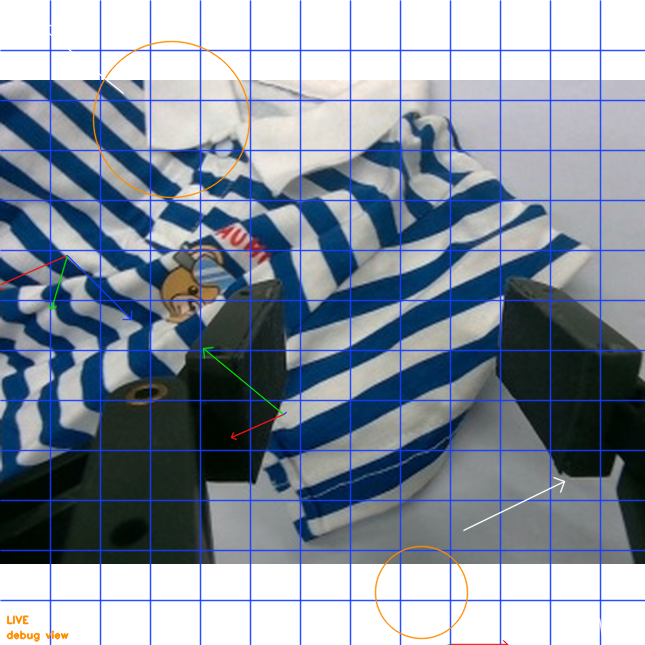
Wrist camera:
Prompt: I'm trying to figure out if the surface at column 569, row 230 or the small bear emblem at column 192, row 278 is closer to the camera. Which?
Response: surface at column 569, row 230

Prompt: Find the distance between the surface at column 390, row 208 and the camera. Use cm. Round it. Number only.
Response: 15

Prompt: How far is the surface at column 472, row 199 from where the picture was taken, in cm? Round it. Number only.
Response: 15

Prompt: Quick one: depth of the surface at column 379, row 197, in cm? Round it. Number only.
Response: 15

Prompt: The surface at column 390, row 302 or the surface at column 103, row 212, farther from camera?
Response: surface at column 103, row 212

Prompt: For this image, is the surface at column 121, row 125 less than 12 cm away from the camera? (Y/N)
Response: N

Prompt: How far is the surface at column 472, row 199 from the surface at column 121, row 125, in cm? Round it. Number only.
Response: 16

